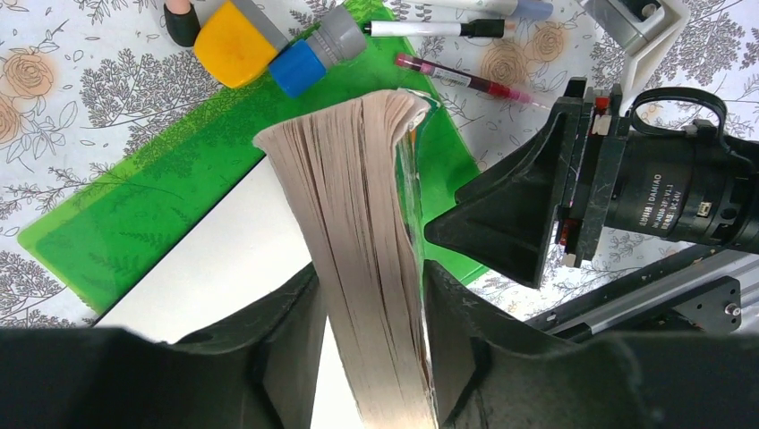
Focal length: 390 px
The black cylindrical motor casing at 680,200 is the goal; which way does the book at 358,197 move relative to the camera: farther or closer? Farther.
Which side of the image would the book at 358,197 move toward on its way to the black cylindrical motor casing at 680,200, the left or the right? Right.
